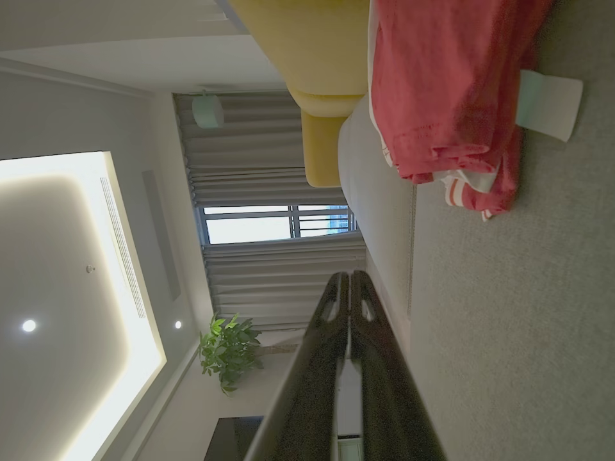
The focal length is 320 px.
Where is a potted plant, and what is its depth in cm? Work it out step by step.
Pixel: (230, 341)
Edges: (228, 321), (232, 390)
Size in the image = sqrt((232 - 228)^2 + (390 - 321)^2) = 69 px
Physical size: about 73.1 cm
Distance from the camera = focal length * physical size / size in the image = 320 * 73.1 / 69 = 339.0 cm
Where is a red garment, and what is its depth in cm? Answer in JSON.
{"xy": [452, 47], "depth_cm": 15.1}
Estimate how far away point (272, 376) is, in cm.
343.5
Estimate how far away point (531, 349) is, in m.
0.170
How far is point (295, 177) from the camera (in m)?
3.641
